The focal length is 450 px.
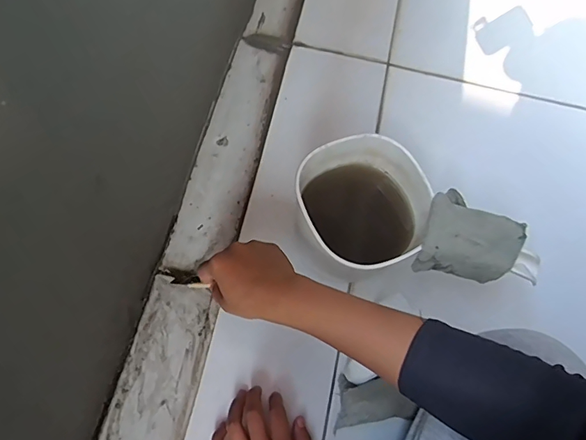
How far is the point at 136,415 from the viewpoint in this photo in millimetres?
478

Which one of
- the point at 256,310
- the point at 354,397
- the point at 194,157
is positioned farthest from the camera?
the point at 194,157

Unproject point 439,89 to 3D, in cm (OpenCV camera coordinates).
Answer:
(21.3, -19.1, 69.6)

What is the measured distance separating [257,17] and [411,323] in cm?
56.6

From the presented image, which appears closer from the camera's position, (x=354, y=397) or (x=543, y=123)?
(x=354, y=397)

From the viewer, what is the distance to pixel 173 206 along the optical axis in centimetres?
57.7

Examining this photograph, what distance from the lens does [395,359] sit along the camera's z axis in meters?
0.362

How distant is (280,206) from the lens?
1.925 ft

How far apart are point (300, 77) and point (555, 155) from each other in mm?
376

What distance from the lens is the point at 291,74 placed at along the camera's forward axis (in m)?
0.673

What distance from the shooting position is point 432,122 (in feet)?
2.231

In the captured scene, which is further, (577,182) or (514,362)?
(577,182)

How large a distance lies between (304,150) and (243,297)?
0.277 metres

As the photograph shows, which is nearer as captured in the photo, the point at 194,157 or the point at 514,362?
the point at 514,362

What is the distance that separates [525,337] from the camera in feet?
1.362

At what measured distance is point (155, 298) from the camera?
1.761 feet

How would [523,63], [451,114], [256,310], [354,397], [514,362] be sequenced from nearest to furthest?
1. [514,362]
2. [256,310]
3. [354,397]
4. [451,114]
5. [523,63]

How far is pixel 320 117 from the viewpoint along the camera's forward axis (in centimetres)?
66.1

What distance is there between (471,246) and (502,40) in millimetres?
479

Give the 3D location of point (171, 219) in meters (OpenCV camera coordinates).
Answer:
(-0.158, -0.001, 0.570)

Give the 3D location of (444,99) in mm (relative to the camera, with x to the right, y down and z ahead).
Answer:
(219, -175, 689)

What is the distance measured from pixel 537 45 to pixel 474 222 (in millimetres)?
442

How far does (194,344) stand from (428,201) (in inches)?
12.28
